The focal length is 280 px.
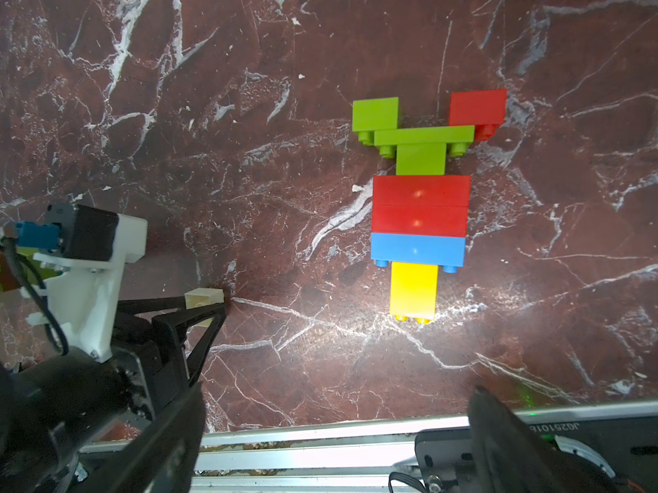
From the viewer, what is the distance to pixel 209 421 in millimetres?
335

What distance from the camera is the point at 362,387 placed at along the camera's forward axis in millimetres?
263

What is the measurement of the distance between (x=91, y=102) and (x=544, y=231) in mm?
466

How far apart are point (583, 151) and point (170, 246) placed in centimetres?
37.7

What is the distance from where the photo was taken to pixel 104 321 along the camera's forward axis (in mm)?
188

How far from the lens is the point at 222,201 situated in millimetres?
282

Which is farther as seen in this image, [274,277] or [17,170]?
[17,170]

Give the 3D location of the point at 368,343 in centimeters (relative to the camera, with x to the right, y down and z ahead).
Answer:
(3.6, 8.3, 25.4)

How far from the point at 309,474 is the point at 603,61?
408 mm

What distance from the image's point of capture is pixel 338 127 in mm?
233

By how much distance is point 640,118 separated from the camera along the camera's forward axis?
0.170 meters

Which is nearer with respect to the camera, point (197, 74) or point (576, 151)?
point (576, 151)

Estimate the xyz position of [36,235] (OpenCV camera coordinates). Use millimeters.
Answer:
(-175, -6, 170)

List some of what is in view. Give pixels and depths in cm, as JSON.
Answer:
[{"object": "cream brick", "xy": [202, 298], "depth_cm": 28.3}, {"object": "yellow brick", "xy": [413, 291], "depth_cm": 20.1}, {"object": "lego carrot", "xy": [418, 214], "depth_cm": 19.1}]

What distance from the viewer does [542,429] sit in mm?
216

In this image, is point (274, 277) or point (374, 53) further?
point (274, 277)

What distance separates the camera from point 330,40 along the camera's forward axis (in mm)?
223

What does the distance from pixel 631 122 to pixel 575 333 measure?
5.41 inches
